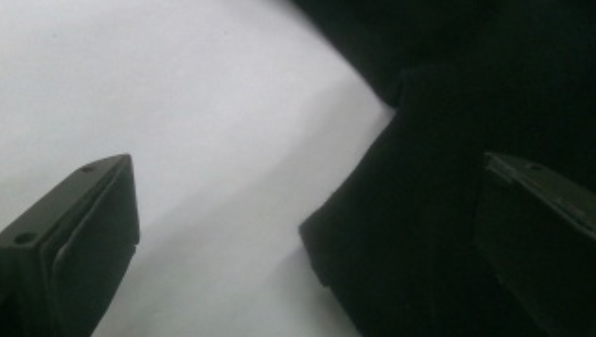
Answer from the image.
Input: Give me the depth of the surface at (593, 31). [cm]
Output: 24.4
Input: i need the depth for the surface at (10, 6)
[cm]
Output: 13.8
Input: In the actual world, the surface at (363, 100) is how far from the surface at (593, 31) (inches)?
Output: 6.6
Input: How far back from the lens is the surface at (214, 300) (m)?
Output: 0.120
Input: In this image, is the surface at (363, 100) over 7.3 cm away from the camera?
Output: Yes.
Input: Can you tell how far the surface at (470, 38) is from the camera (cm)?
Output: 21.0
